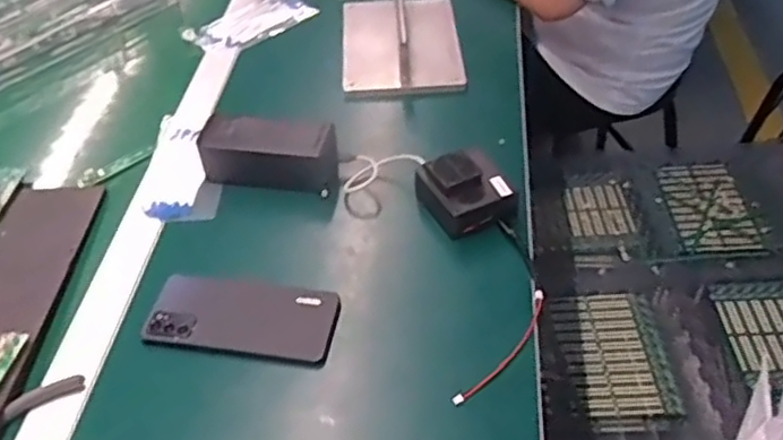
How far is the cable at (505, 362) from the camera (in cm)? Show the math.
Edges: (544, 292), (456, 406)
Real size across the line of sight ≈ 11.5 cm
Size in the image = √((544 - 456)² + (406 - 292)²) = 144 px
Focal length ≈ 720 px
Distance from the camera = focal length · real size / size in the image = 720 · 11.5 / 144 = 57.5 cm
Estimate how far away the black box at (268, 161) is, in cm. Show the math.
Edges: (198, 148), (338, 159)
Real size across the line of sight ≈ 14.0 cm
Size in the image = √((338 - 198)² + (159 - 148)²) = 140 px
Distance from the camera = focal length · real size / size in the image = 720 · 14.0 / 140 = 72.0 cm
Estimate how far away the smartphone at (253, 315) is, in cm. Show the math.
Edges: (154, 305), (335, 330)
Real size across the line of sight ≈ 15.4 cm
Size in the image = √((335 - 154)² + (330 - 305)²) = 183 px
Distance from the camera = focal length · real size / size in the image = 720 · 15.4 / 183 = 60.6 cm
